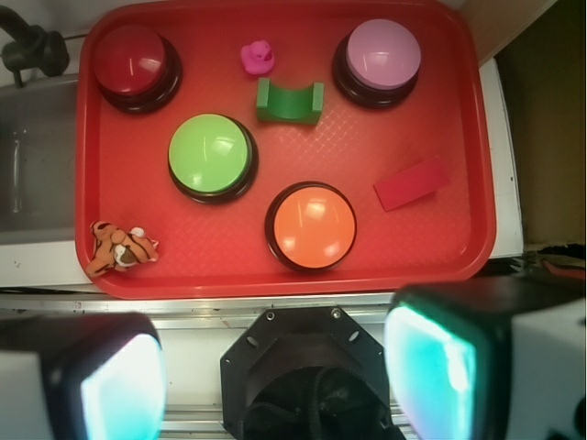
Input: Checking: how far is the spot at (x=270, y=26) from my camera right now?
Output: Around 30.1 cm.
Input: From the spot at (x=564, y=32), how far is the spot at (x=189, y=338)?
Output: I'd say 44.6 cm.
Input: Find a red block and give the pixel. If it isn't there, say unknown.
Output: (x=411, y=184)
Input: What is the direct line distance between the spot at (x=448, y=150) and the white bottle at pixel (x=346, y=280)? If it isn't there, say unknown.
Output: unknown
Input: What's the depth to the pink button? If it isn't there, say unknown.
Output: Roughly 26.6 cm from the viewpoint.
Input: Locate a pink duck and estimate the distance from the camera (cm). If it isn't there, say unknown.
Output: (x=258, y=56), 27.9 cm
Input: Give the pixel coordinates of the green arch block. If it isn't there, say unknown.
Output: (x=290, y=100)
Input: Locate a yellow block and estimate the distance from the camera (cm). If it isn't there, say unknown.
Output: unknown
